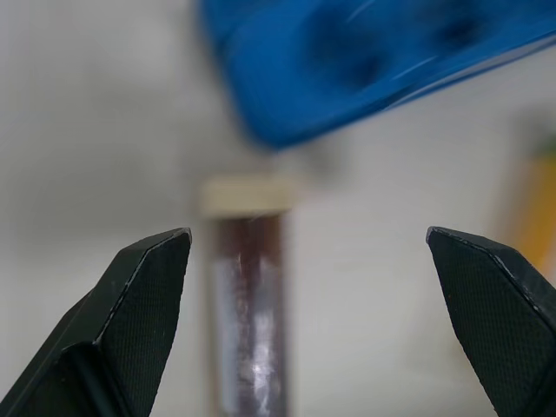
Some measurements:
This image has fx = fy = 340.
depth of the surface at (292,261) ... 15 centimeters
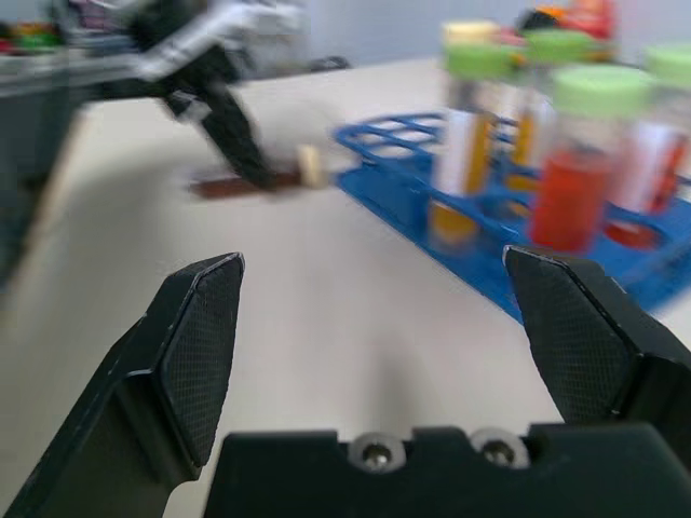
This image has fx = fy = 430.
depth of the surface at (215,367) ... 8 centimeters
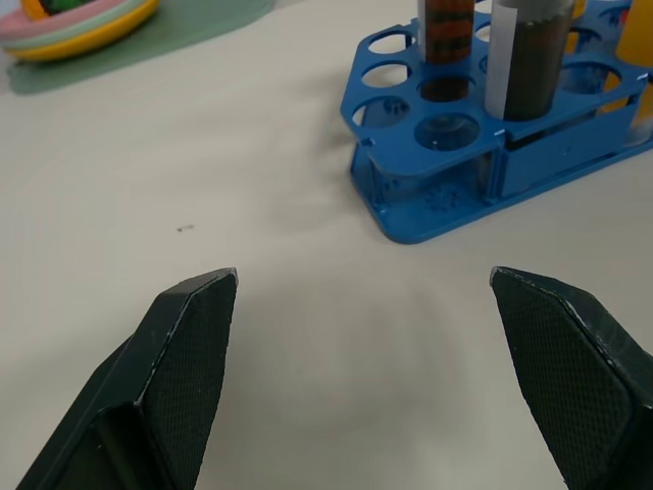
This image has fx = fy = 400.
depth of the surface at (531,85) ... 16 centimeters
